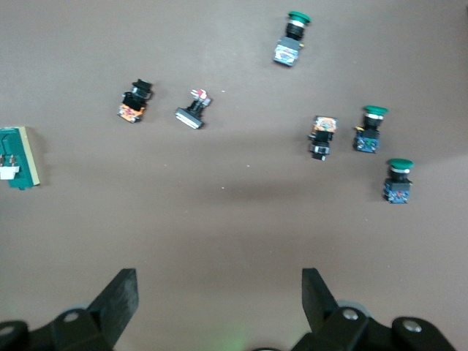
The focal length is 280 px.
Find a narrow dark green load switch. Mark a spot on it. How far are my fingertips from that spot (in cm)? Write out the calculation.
Where the fingertips would meet: at (217, 279), depth ~ 16.4 cm
Narrow dark green load switch: at (18, 170), depth ~ 55.1 cm
Forward = object depth - fingertip depth = 55.1 - 16.4 = 38.7 cm
Right of the fingertips ~ -41.6 cm
Down from the fingertips ~ -7.3 cm
Straight-line distance = sqrt(forward**2 + right**2 + down**2) = sqrt(38.7**2 + (-41.6)**2 + (-7.3)**2) = 57.3 cm
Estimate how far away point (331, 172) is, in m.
0.54
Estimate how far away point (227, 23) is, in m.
0.48
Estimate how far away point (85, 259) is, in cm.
64.4
